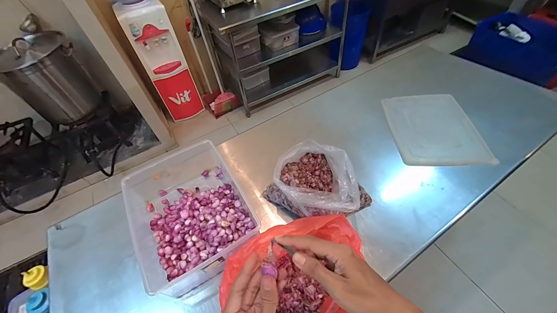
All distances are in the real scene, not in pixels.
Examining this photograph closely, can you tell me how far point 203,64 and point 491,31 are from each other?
7.608ft

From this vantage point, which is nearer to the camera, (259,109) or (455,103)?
(455,103)

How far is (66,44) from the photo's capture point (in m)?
1.493

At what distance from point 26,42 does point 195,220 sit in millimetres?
1622

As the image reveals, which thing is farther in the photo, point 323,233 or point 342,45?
point 342,45

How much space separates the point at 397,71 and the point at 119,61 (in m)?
1.505

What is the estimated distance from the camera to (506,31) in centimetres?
180.2

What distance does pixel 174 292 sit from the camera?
59.9cm

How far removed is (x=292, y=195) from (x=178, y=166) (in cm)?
39.7

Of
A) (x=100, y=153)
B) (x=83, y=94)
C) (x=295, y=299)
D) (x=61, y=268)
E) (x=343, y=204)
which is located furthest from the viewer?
(x=100, y=153)

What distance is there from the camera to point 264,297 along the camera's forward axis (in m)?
0.278

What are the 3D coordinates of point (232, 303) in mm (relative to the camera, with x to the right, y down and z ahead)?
(-53, 171, 281)

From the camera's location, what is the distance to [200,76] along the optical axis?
2205 millimetres

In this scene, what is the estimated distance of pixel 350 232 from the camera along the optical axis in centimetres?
59.7

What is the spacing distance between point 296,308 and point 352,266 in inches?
12.35

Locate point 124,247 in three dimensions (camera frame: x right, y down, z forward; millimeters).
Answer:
(-442, 261, 696)

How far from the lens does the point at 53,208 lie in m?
1.681

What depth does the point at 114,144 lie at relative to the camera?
5.920ft

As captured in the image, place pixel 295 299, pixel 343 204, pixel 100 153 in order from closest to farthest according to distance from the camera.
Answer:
pixel 295 299 → pixel 343 204 → pixel 100 153

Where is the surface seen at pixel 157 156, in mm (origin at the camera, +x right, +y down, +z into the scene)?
(-957, 1, 1905)

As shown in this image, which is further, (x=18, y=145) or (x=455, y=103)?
(x=18, y=145)

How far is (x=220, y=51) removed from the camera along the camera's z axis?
82.59 inches

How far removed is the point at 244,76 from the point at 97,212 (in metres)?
1.605
